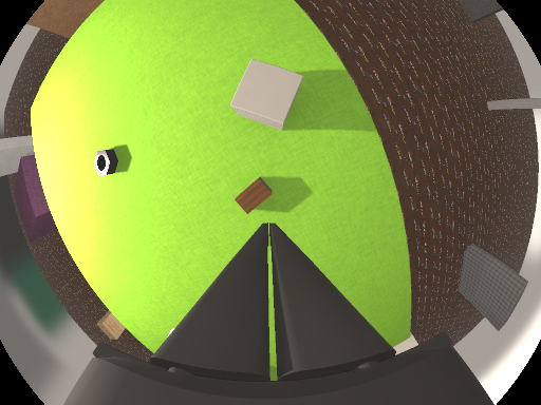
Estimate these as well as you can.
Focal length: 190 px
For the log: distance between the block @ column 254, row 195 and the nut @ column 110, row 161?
222mm
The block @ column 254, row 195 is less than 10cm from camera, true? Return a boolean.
false
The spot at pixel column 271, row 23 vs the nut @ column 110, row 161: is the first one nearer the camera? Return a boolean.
true
